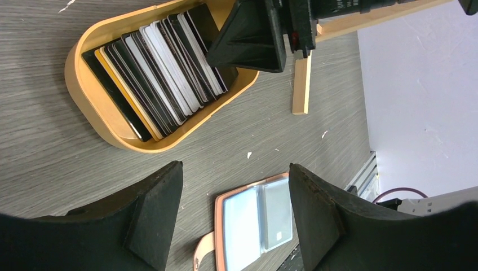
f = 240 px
I need to move sideways to line up with the oval tan tray @ (79, 96), and the move is 4 inches to the left.
From the end effector fingertips to the credit cards @ (164, 74) it is 5 inches.
In the pointing direction, the distance still to close between the jaws and the oval tan tray @ (79, 96) is 2 inches.
